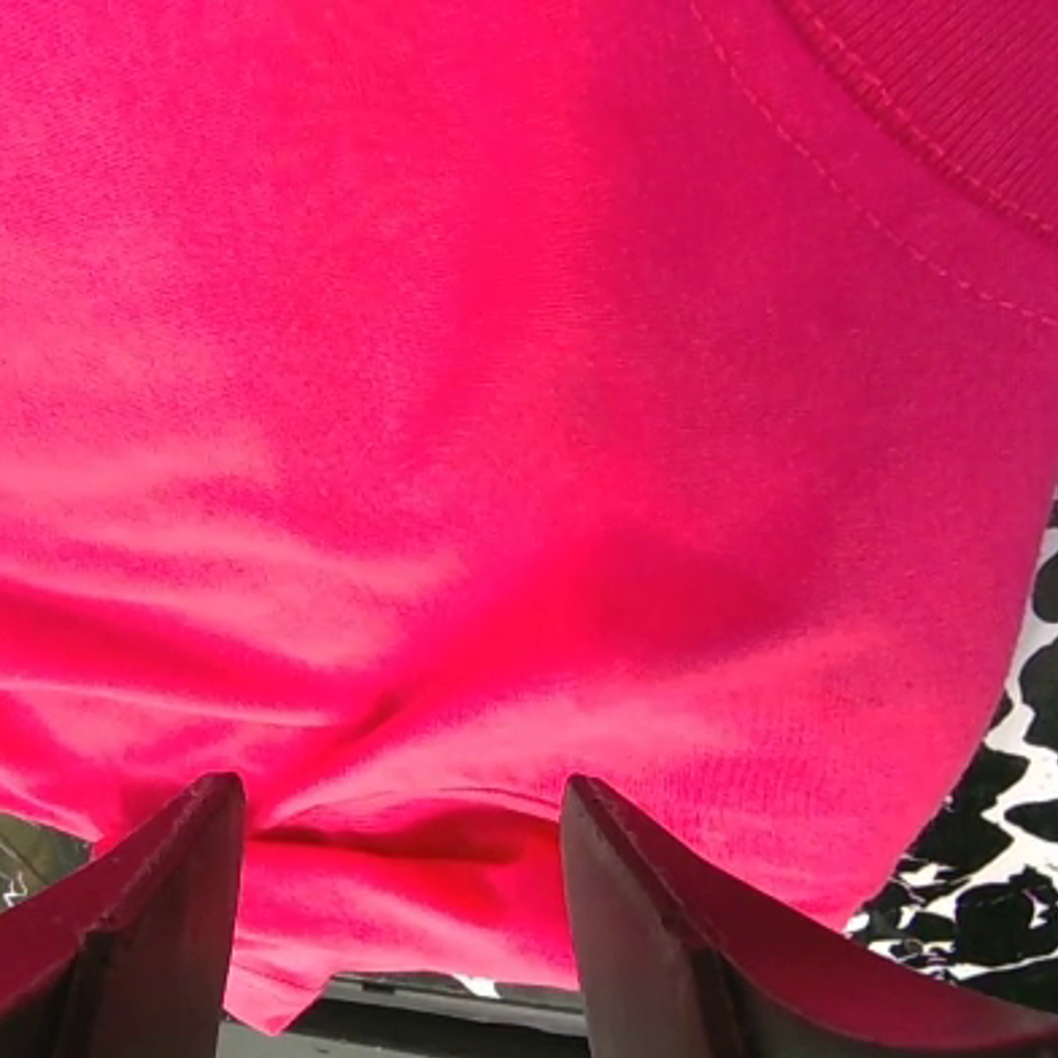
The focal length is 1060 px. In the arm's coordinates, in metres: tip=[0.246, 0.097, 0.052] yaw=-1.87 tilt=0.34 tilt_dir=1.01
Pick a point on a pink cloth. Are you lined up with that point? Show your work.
Pink cloth: pixel (403, 416)
Where the gripper would land: (480, 603)
Gap right in the image ≈ -0.013 m
Gap up in the image ≈ 0.034 m
Image right, in the arm's axes = (cos(yaw), sin(yaw)) = (cos(-1.87), sin(-1.87)) = (-0.295, -0.956)
Image up, in the arm's axes = (-sin(yaw), cos(yaw)) = (0.956, -0.295)
Move = gap right × image right + gap up × image up = -0.013 × (-0.295, -0.956) + 0.034 × (0.956, -0.295) = (0.036, 0.002) m
Target = tip + move = (0.246, 0.097) + (0.036, 0.002) = (0.282, 0.099) m
Distance to move = √(0.036² + 0.002²) = 0.036 m
Lined up (within 0.02 m)? 0.036 ≥ 0.02, so no
